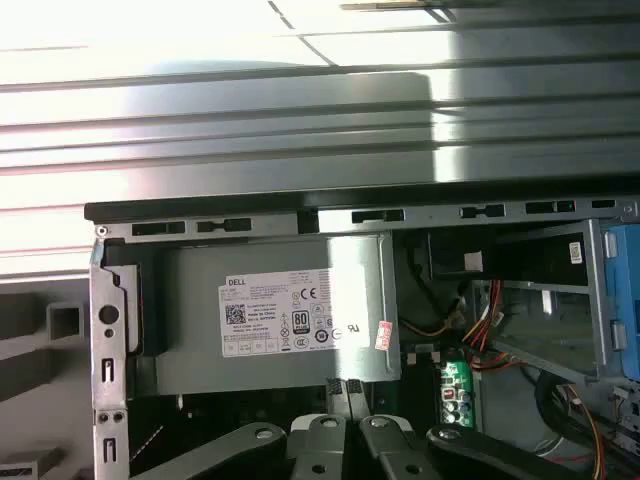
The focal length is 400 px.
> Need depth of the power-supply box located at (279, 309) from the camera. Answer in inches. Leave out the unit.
8.2
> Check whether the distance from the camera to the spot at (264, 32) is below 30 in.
Yes.
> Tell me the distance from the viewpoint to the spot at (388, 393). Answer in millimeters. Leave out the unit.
343
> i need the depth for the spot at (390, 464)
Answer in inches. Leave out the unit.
3.4
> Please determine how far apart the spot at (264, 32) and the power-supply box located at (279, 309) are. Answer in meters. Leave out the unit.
0.298
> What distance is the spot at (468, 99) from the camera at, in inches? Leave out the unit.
15.1
